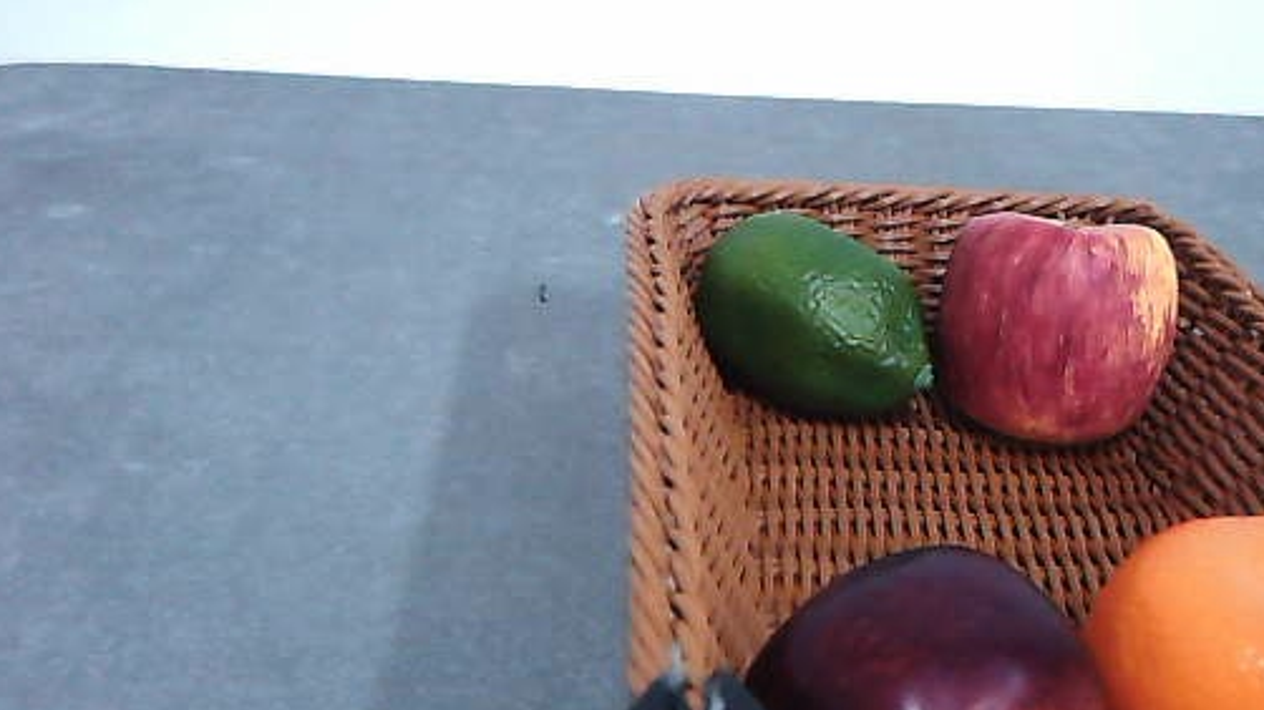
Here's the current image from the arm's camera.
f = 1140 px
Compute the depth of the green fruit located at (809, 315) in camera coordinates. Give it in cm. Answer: 34.8 cm from the camera.
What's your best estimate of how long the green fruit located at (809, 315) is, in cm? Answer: Roughly 8.1 cm.
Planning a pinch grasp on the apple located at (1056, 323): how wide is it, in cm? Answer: I'd put it at 6.8 cm.
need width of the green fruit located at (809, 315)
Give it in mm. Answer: Somewhere near 57 mm.
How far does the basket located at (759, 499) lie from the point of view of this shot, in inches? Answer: Roughly 13.2 in from the viewpoint.
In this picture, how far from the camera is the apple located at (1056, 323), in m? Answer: I'd estimate 0.330 m.
